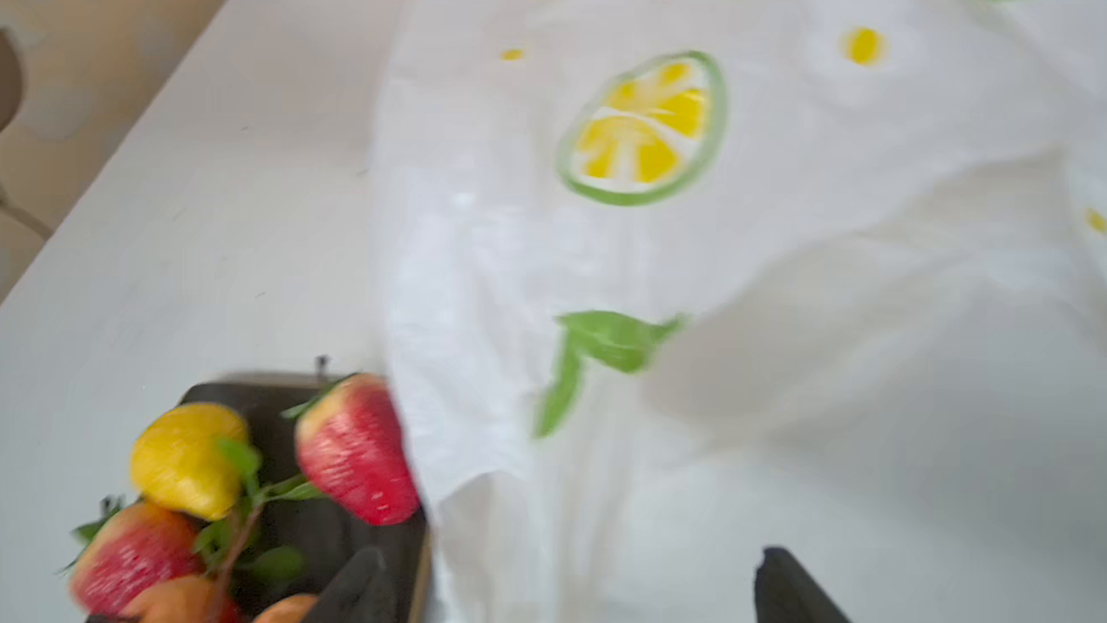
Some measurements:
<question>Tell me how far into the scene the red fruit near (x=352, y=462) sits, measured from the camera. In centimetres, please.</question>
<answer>28.2 cm.</answer>
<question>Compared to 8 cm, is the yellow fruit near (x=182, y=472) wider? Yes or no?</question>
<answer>No.</answer>
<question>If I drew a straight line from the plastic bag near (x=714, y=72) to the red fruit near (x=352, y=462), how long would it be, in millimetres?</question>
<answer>237 mm.</answer>
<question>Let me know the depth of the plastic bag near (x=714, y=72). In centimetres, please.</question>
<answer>20.3 cm.</answer>
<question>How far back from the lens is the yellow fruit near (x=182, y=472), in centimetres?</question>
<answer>30.4 cm.</answer>
